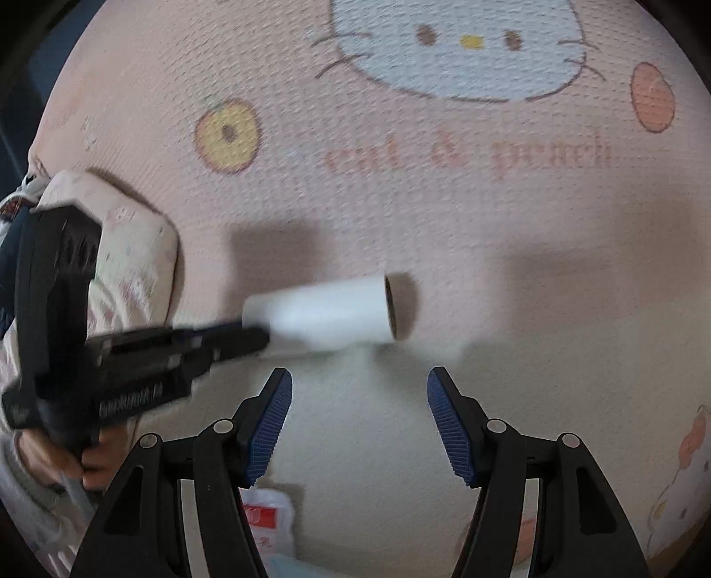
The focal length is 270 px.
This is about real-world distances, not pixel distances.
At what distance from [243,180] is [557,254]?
0.268 m

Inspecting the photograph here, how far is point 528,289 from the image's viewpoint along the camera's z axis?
19.1cm

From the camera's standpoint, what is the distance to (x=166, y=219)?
234 mm

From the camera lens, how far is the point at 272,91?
0.494ft

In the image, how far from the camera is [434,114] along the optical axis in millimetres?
152

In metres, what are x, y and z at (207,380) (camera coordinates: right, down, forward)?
(-0.156, 0.087, 0.247)

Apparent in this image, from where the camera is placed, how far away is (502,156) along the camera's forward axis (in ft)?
0.523

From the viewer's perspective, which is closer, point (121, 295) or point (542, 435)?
point (542, 435)

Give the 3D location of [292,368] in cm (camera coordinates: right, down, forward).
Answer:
(-5.6, 6.2, 23.1)

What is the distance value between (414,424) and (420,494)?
0.055 m

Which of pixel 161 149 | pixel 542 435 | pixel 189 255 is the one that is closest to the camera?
pixel 542 435

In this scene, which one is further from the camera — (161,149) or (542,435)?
(161,149)

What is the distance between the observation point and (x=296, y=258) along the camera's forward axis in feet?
0.754

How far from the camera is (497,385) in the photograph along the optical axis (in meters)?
0.177

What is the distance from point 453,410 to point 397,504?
0.426 ft

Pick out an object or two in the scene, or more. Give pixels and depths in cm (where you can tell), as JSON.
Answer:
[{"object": "cloth", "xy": [445, 200], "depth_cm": 18.8}, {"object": "folded pink cushion", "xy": [133, 249], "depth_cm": 22.2}, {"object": "roll", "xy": [329, 311]}]

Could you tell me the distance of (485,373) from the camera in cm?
18.5
